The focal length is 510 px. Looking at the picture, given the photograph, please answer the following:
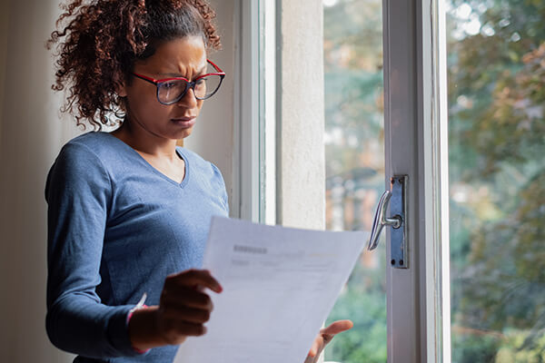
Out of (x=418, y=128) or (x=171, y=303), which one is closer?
(x=171, y=303)

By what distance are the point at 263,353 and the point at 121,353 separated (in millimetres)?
187

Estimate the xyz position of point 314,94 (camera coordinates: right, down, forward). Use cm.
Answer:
(12, -25, 145)

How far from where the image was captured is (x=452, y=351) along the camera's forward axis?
3.30ft

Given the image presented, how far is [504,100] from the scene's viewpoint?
0.94m

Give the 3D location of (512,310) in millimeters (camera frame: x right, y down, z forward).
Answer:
(431, 232, 918)

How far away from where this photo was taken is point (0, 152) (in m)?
1.07

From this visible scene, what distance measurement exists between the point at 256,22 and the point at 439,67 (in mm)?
691

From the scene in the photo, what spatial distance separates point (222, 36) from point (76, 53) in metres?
0.60

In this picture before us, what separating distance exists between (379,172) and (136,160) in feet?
1.78

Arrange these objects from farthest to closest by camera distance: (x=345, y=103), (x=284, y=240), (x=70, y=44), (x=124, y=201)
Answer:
(x=345, y=103) > (x=70, y=44) > (x=124, y=201) > (x=284, y=240)

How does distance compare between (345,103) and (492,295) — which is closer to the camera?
(492,295)

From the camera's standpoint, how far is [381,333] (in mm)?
1143

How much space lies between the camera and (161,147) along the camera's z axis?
1.00 metres

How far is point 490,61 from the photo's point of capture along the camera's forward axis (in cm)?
96

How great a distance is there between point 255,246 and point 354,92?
81cm

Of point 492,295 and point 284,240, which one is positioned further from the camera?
point 492,295

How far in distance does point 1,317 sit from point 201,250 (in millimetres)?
465

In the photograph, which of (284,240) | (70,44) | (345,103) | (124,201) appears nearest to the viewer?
(284,240)

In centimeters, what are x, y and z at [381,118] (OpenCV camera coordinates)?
(25, -14, 116)

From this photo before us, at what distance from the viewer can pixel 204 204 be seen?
0.99m

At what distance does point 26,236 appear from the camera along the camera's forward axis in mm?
1098

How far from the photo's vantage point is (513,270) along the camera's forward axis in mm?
914
